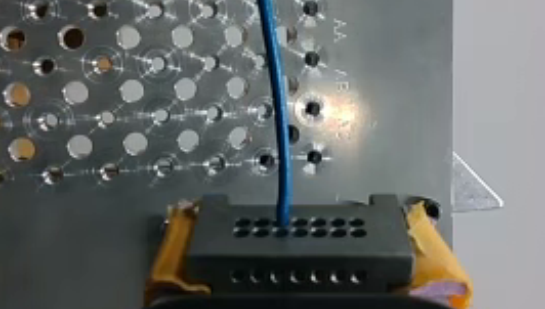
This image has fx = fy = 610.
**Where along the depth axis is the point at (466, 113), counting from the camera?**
I'd estimate 28.5 cm.

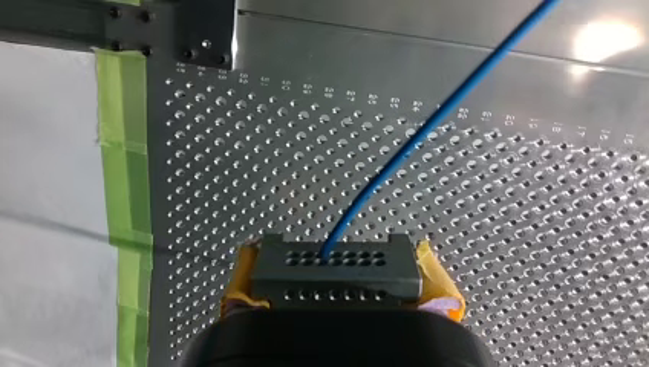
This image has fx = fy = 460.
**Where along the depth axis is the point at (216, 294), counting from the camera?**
I'd estimate 52.6 cm.

